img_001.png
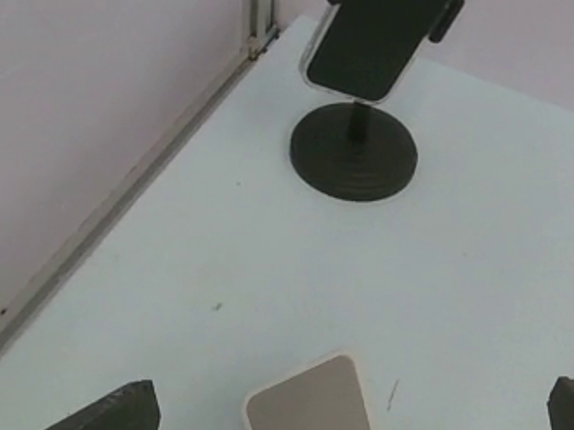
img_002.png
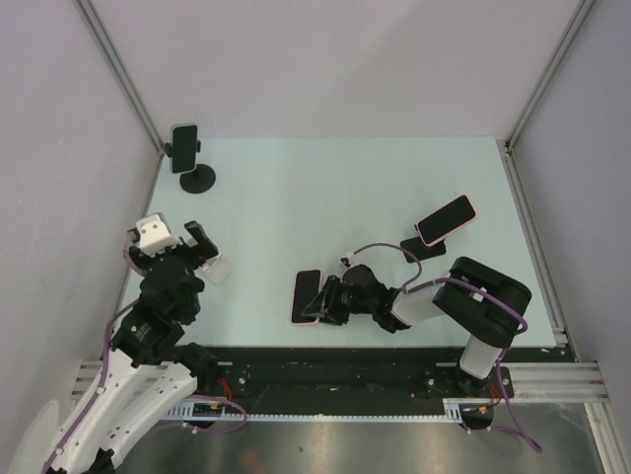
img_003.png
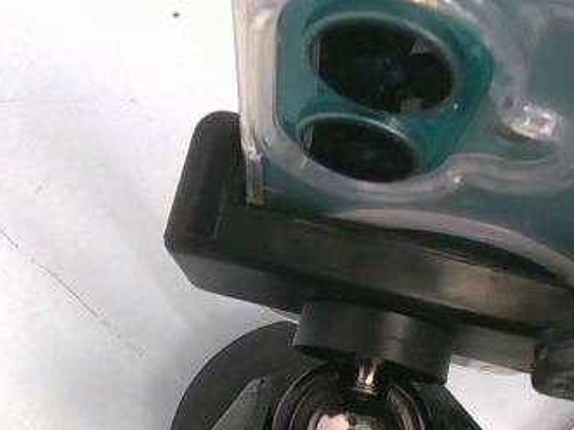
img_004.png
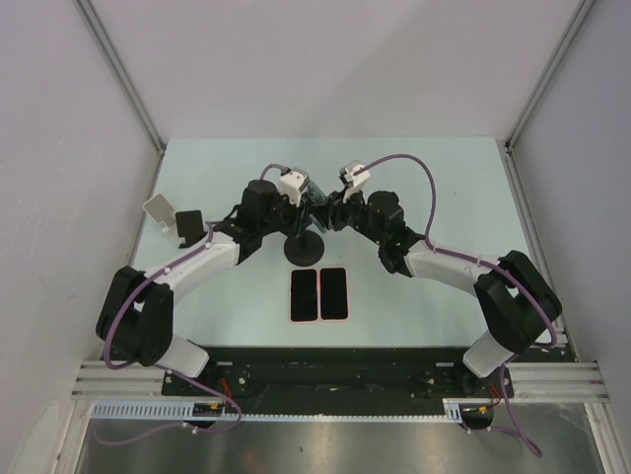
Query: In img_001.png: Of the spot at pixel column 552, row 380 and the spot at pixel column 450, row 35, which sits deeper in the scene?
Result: The spot at pixel column 450, row 35.
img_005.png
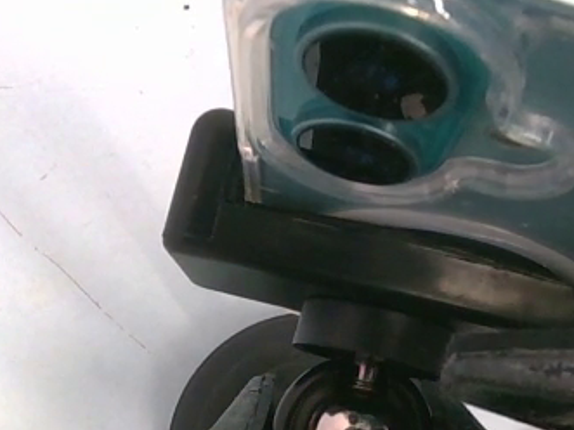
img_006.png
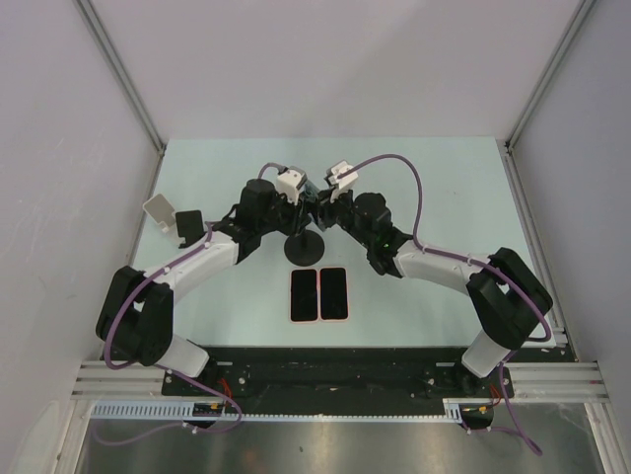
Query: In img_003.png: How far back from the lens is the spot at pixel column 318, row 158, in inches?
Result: About 4 inches.
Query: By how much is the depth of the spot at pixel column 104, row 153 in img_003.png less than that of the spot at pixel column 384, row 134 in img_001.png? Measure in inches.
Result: 12 inches.
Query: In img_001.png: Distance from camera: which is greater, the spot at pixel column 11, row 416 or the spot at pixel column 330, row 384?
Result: The spot at pixel column 11, row 416.
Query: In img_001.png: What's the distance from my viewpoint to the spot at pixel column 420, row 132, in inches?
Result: About 25 inches.
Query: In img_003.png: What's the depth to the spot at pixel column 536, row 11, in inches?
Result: About 3 inches.
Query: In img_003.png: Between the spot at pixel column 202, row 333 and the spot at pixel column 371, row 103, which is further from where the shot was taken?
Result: The spot at pixel column 202, row 333.
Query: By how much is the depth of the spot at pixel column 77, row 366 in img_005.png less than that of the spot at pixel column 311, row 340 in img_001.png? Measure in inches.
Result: 8 inches.
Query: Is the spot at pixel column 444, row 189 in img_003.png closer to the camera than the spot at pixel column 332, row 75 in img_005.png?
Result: No.
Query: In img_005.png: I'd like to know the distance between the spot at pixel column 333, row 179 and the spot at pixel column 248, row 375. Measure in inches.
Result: About 7 inches.
